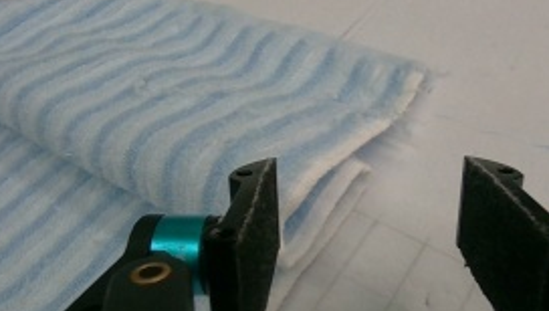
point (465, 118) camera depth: 7 inches
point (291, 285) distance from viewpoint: 6 inches
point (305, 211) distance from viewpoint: 6 inches
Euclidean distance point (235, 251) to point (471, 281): 4 inches
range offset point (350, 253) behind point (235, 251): 3 inches
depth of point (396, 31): 9 inches
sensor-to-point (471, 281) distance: 5 inches
